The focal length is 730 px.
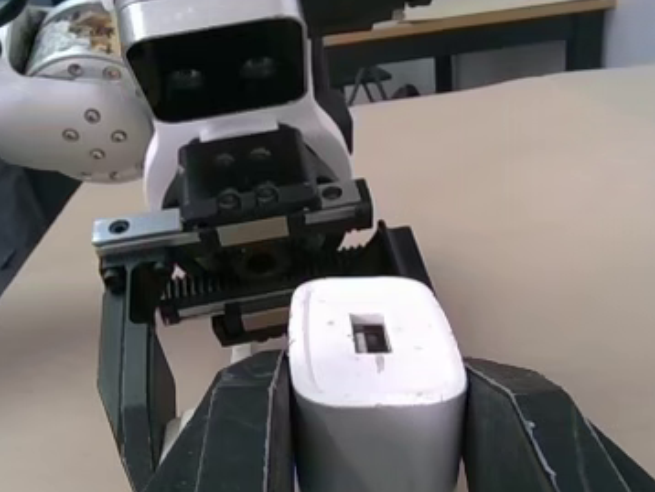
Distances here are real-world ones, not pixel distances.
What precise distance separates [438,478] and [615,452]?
0.027m

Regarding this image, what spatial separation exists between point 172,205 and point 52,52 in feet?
0.282

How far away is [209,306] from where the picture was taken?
0.203 m

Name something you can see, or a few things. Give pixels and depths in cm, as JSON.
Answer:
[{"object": "white charger", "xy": [374, 469], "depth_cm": 8.8}]

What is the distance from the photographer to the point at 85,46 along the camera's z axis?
0.812 ft

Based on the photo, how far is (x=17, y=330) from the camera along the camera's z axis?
31.6 centimetres

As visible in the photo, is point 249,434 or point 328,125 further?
point 328,125

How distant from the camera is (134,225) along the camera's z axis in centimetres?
19.0

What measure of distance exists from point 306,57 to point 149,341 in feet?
0.270

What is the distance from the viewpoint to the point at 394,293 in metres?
0.108

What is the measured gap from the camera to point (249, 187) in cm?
18.8

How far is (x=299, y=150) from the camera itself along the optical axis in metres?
0.194

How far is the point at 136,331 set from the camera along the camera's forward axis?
186mm

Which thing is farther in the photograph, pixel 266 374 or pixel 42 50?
pixel 42 50

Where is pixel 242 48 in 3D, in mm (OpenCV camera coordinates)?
(-20, -46, 173)

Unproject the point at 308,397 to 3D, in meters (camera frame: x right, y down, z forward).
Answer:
(-0.002, 0.018, 0.085)

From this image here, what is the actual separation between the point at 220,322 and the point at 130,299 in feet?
0.102

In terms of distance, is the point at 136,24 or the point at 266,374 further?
the point at 136,24
